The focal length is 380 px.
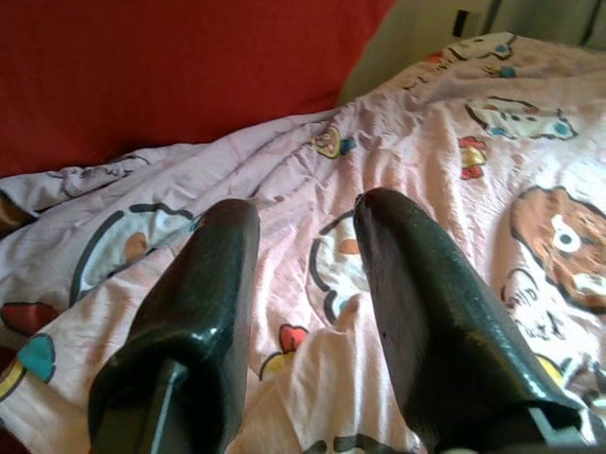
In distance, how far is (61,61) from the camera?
38.8 centimetres

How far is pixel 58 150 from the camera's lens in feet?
1.556

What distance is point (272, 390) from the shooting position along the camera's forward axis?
0.314 meters

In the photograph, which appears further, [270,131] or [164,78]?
[270,131]

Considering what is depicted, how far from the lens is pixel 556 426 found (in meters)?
0.061

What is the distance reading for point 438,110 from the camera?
0.775m

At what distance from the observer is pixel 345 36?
62.6cm

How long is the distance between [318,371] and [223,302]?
256 mm

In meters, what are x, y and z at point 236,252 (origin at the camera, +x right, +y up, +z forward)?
(-0.012, -0.005, 0.073)

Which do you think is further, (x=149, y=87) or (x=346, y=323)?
(x=149, y=87)

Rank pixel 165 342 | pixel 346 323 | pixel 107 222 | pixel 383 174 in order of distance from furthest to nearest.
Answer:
pixel 383 174 → pixel 107 222 → pixel 346 323 → pixel 165 342

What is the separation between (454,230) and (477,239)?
0.121ft

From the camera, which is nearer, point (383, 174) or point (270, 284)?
point (270, 284)

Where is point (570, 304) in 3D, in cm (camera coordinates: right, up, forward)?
(33.2, -9.9, 45.9)

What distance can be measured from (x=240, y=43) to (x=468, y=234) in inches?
15.99

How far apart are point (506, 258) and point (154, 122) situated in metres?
0.513

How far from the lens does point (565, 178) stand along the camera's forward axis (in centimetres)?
63.5

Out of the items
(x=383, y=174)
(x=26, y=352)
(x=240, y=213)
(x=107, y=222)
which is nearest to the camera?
(x=240, y=213)

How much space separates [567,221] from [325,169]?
375 millimetres

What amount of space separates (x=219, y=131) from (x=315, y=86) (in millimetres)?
202

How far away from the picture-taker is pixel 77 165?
512 mm

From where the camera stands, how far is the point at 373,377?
0.292m

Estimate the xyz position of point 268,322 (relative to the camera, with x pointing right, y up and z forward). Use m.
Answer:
(-0.036, -0.111, 0.427)
